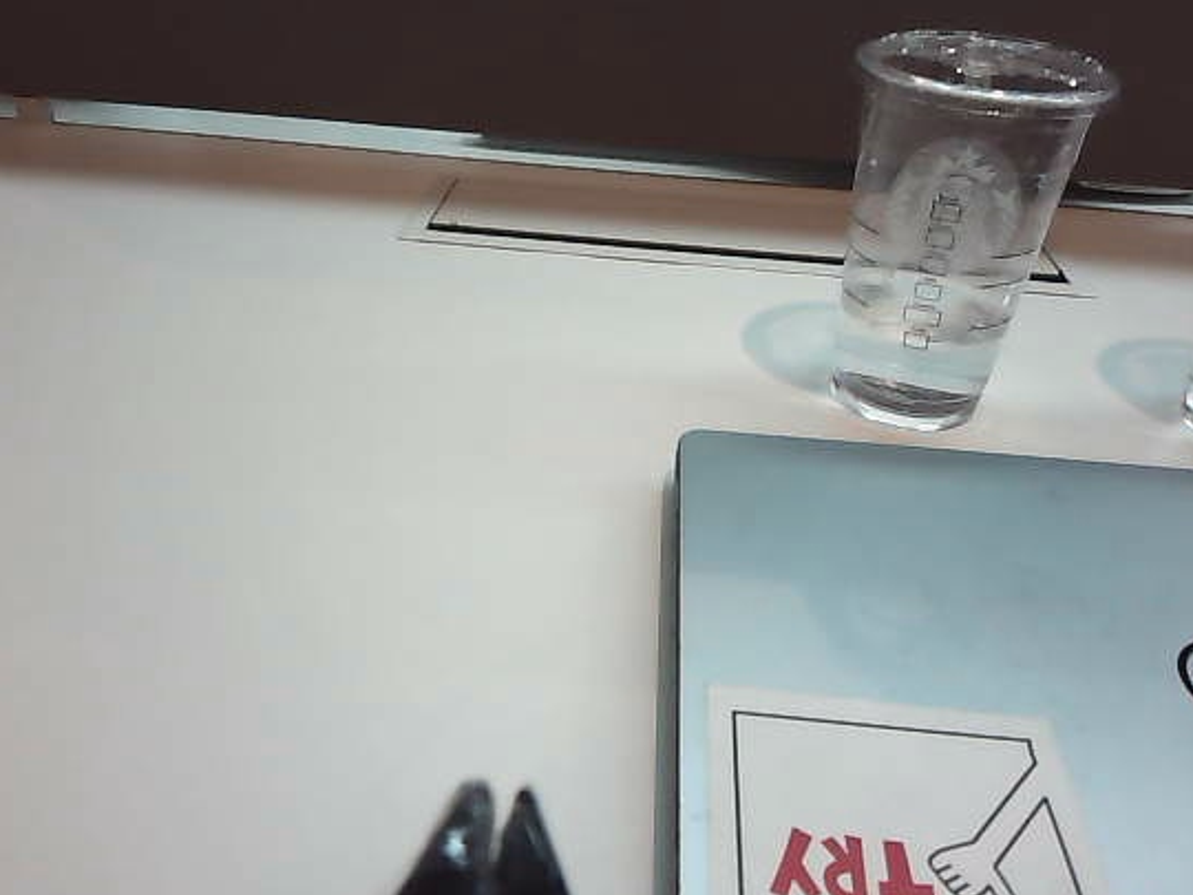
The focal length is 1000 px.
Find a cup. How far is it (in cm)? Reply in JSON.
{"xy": [979, 120], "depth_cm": 35.8}
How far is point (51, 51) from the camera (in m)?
0.691
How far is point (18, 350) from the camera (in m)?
0.454
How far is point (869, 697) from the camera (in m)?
0.274
